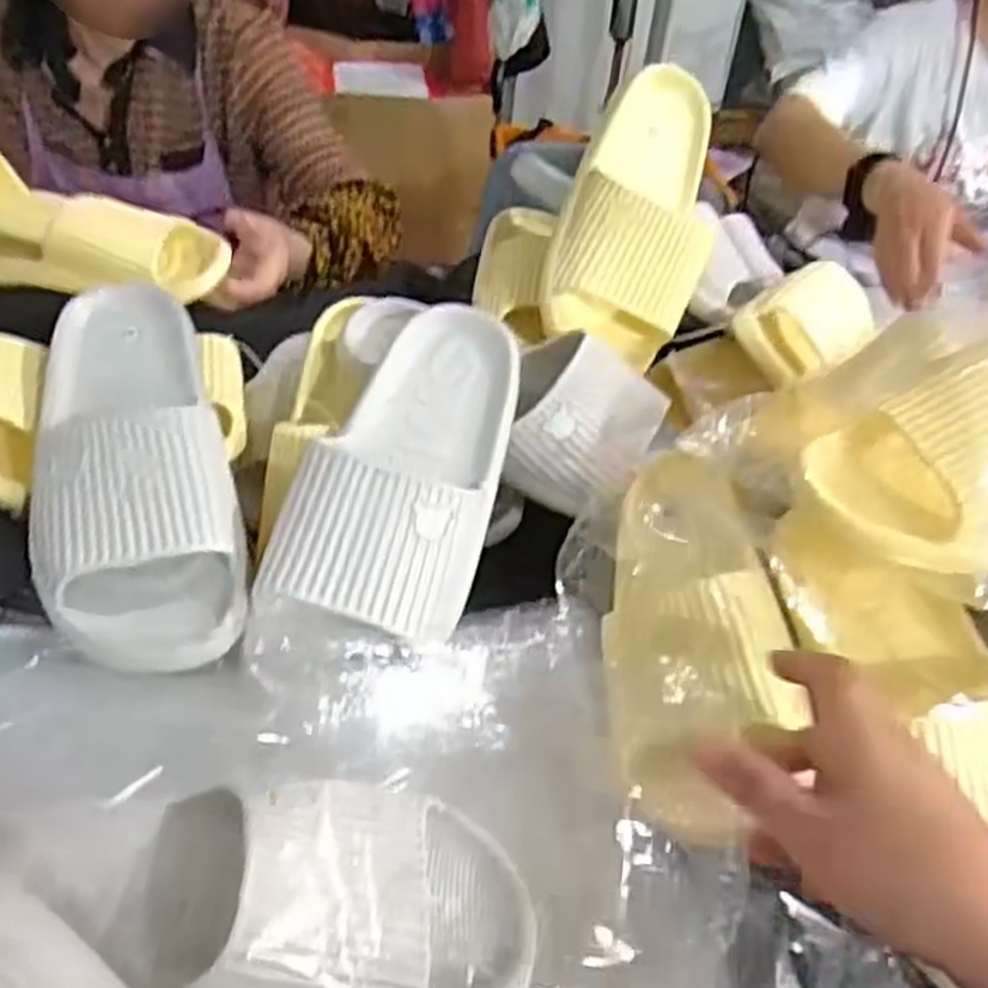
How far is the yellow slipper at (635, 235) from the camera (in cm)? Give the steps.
Opposite edges: (672, 64), (562, 333)
Actual span across the line of sight ≈ 21.4 cm
Span in the image = sqrt((672 - 562)^2 + (333 - 64)^2) = 291 px
Focal length ≈ 930 px
Distance = focal length * actual span / span in the image = 930 * 21.4 / 291 = 68.4 cm
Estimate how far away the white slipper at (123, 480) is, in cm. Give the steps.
Opposite edges: (138, 285), (138, 672)
Actual span across the line of sight ≈ 22.2 cm
Span in the image = 672 - 285 = 387 px
Distance = focal length * actual span / span in the image = 930 * 22.2 / 387 = 53.3 cm
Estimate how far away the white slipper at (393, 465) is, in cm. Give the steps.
Opposite edges: (452, 305), (354, 621)
Actual span across the line of sight ≈ 19.5 cm
Span in the image = sqrt((452 - 354)^2 + (621 - 305)^2) = 331 px
Distance = focal length * actual span / span in the image = 930 * 19.5 / 331 = 54.8 cm
